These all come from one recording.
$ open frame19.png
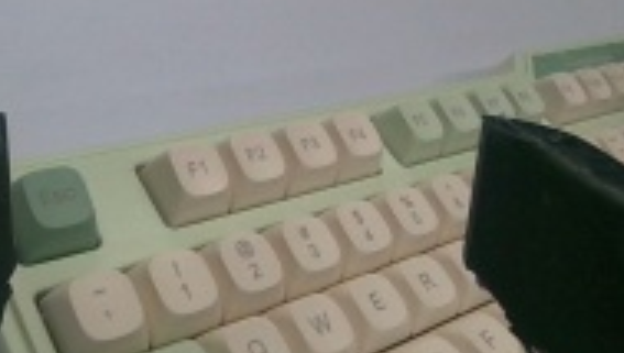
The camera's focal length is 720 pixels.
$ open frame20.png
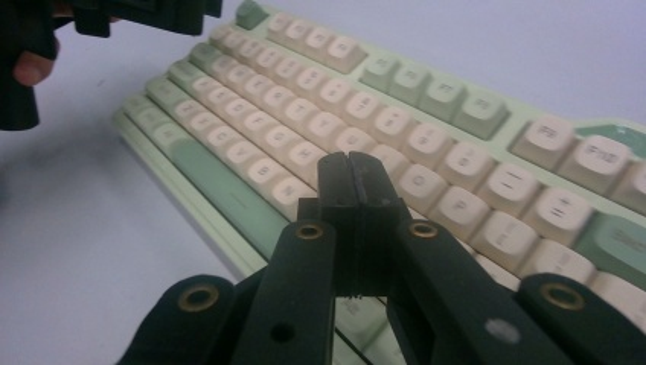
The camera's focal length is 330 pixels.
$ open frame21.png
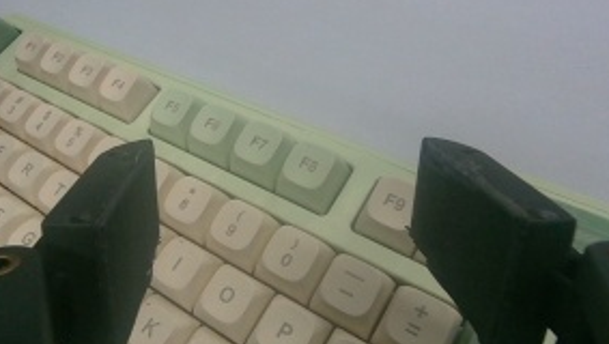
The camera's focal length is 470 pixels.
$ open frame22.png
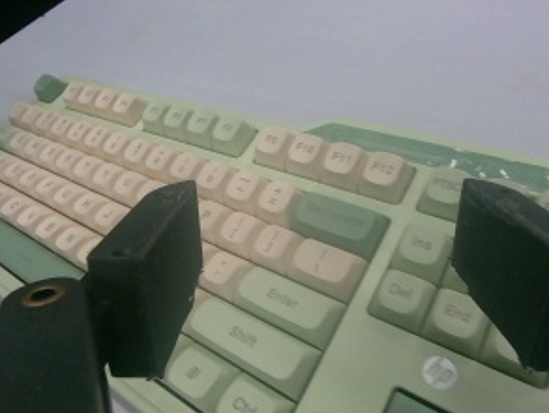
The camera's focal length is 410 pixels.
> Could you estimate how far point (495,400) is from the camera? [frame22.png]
0.113 m
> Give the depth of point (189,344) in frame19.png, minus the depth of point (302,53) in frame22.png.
-0.159 m
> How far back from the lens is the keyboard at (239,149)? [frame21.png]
0.151 m
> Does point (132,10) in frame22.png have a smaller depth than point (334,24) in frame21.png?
no
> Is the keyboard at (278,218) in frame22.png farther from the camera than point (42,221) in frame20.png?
no
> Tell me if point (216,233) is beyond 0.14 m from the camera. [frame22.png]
yes
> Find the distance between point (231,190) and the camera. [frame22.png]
0.185 m
